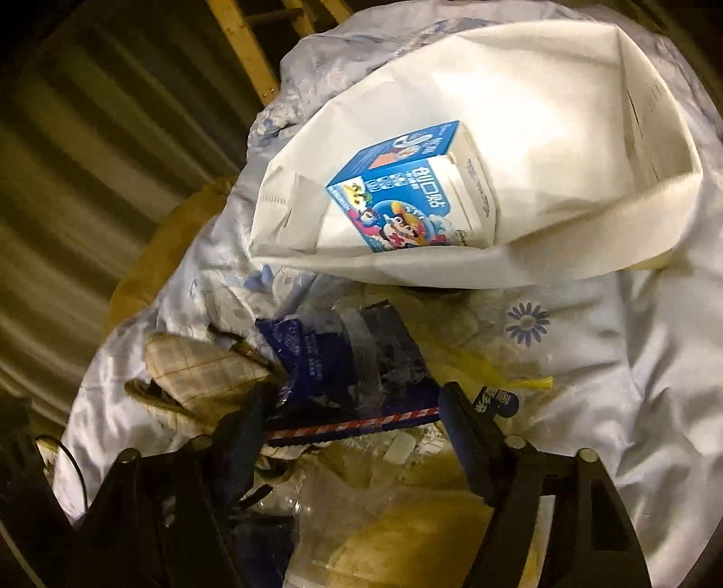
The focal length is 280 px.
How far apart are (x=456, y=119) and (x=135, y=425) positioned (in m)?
0.39

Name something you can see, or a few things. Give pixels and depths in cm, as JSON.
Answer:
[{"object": "dark blue snack packet", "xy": [348, 376], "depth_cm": 10.7}]

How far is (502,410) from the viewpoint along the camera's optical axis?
0.10 meters

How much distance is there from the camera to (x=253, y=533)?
0.10 metres

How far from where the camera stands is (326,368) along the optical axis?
0.11 meters

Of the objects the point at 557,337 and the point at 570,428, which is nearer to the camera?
the point at 570,428

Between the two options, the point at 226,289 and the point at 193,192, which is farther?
the point at 193,192

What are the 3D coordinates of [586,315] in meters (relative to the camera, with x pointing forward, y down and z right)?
(0.110, 0.000, 0.122)

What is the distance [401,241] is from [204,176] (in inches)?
48.14

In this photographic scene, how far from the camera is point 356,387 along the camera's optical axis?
0.344 ft

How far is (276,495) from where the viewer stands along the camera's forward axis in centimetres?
12.2

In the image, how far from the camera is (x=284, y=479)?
0.336ft

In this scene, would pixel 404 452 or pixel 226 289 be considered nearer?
pixel 404 452

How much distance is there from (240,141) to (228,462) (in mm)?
1564

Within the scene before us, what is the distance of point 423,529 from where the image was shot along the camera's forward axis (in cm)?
7.4

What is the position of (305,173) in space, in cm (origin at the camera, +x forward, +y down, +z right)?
(26.9, -15.2, -5.5)

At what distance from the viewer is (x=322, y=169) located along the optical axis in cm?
26.6

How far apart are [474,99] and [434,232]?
10.3cm
